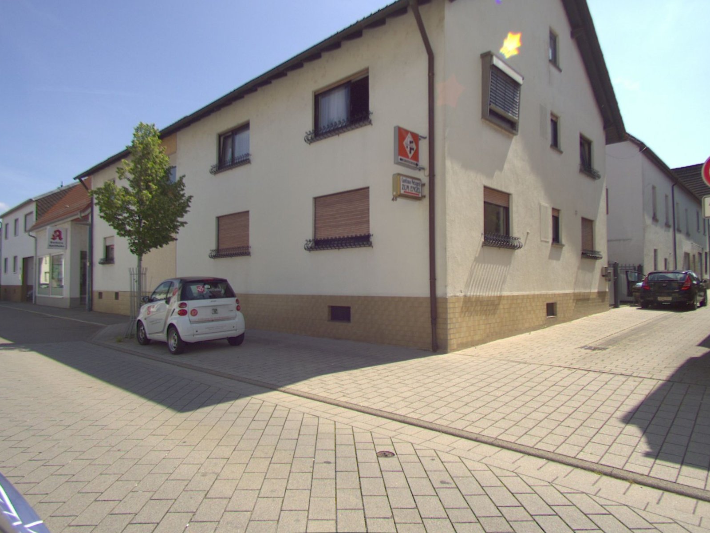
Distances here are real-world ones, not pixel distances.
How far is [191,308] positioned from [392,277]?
4.25m

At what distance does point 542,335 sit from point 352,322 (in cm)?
448

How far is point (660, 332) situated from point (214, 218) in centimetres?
1300

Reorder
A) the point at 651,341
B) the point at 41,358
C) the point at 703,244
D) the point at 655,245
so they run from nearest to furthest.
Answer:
the point at 41,358, the point at 651,341, the point at 655,245, the point at 703,244

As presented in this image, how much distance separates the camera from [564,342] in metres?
9.49

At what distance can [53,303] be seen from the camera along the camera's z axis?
92.2ft

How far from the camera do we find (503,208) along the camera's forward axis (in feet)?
36.5

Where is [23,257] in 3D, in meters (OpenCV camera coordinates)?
(-25.99, -0.69, 34.39)

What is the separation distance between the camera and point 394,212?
963 centimetres

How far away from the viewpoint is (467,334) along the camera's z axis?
356 inches

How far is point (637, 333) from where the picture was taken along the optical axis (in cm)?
1062

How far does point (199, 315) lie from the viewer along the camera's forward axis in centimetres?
907

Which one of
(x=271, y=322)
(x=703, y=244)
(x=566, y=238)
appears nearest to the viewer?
(x=271, y=322)

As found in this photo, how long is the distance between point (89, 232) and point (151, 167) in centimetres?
1330

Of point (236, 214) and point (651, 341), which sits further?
point (236, 214)

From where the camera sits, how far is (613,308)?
16638 millimetres

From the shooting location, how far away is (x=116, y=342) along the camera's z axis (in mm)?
10637

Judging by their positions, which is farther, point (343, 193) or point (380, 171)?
point (343, 193)

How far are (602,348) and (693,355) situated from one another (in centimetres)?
139

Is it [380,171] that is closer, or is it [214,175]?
[380,171]

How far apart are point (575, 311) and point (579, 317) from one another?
0.34 m

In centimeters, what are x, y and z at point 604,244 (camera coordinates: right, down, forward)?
(908, -80, 1624)

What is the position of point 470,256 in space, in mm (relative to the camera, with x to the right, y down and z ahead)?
(2421, -207, 9293)
